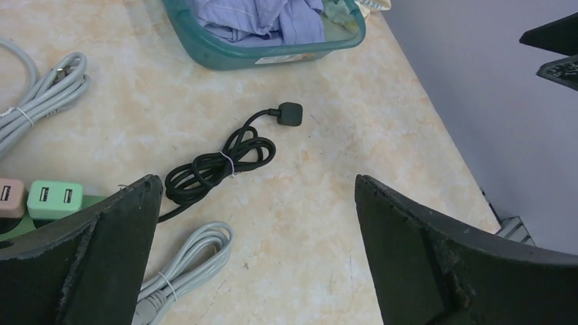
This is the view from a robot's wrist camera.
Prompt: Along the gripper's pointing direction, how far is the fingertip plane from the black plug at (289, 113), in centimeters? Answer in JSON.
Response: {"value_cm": 27.1}

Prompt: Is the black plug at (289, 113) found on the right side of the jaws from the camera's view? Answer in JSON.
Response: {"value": true}

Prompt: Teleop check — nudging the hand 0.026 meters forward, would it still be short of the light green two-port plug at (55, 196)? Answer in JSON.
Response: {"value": true}

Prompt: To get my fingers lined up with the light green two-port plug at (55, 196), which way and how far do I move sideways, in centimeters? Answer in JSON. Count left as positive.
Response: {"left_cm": 17.1}

